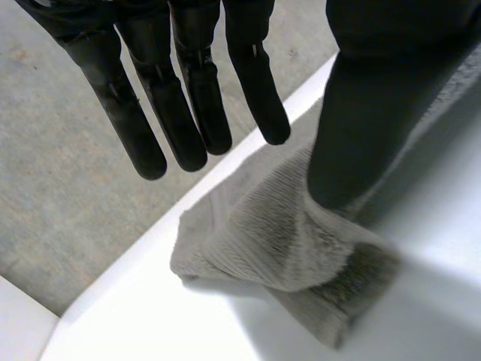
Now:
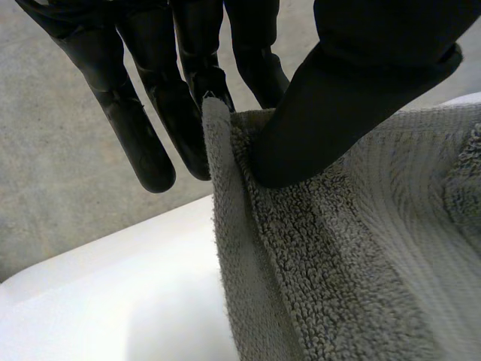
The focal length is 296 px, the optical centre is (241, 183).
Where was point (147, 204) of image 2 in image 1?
[152, 207]
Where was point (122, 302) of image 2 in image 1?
[145, 290]
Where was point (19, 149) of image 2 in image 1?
[25, 204]
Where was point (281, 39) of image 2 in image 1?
hidden
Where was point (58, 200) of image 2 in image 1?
[75, 234]
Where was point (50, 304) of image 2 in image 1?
[96, 315]
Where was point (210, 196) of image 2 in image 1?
[203, 178]
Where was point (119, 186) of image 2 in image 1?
[121, 201]
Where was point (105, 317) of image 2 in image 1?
[134, 306]
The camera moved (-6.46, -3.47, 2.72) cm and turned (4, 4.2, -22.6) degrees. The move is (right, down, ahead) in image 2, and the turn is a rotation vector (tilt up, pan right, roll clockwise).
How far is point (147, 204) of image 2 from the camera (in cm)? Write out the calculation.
Match in image 1: (152, 207)
Lens distortion: small
Corrected for the turn = (152, 207) rotated by (-4, -4.2, 22.6) degrees = (121, 187)
Parallax in x = 121 − 147 = -26 px
Pixels from centre = 121 − 241 = -120 px
Depth = (focal length × move right − pixels from centre × move ahead) ÷ parallax = (296 × (-6.46) − (-120) × 2.72) ÷ (-26) = (-1912.16 − (-326.4)) ÷ (-26) = -1585.76 ÷ (-26) = 61.0 cm
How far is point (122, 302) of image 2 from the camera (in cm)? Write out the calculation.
Match in image 1: (145, 290)
Lens distortion: small
Corrected for the turn = (145, 290) rotated by (-4, -4.2, 22.6) degrees = (78, 265)
Parallax in x = 78 − 122 = -44 px
Pixels from centre = 78 − 241 = -163 px
Depth = (focal length × move right − pixels from centre × move ahead) ÷ parallax = (296 × (-6.46) − (-163) × 2.72) ÷ (-44) = (-1912.16 − (-443.36)) ÷ (-44) = -1468.8 ÷ (-44) = 33.4 cm
